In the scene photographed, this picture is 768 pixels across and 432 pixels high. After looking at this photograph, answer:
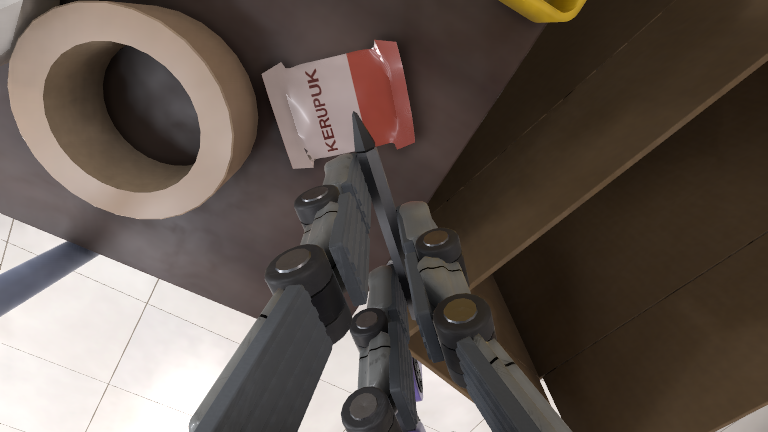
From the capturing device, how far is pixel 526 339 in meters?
0.529

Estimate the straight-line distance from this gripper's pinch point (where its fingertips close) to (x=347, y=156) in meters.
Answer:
0.041

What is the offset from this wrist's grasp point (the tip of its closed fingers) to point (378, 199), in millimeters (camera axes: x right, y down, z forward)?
(-6, -20, 1)

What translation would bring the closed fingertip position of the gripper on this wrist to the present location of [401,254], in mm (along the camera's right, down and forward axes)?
(3, 2, 13)

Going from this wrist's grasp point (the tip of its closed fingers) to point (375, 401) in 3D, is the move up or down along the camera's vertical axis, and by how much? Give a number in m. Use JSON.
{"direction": "down", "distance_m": 0.040}

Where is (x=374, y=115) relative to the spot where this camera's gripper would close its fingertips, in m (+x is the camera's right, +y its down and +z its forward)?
(-0.010, -0.077, 0.097)

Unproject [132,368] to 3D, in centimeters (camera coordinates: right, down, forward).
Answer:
(-83.8, 50.8, 133.2)

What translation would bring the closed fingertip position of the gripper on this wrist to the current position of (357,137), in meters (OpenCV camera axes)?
(-0.014, -0.042, -0.009)

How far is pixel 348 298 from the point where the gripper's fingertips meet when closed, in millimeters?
171

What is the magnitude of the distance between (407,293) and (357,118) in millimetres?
80

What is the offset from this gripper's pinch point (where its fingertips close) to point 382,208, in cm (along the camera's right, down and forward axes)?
(-0.5, -1.7, 0.3)

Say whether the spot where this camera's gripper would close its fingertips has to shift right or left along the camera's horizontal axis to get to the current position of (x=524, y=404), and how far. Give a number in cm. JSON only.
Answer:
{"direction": "right", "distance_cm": 2.3}

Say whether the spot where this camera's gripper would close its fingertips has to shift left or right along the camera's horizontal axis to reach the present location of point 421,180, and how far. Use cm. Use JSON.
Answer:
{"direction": "right", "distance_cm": 2.1}

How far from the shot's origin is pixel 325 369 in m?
1.342

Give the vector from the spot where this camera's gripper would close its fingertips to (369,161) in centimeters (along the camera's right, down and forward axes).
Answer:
(-1.0, -3.4, -0.7)

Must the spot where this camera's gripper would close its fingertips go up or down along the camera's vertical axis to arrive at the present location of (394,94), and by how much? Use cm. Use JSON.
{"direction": "up", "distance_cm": 8.9}

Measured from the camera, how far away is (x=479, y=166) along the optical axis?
14.70 inches

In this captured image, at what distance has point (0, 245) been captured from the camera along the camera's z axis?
112.9 cm
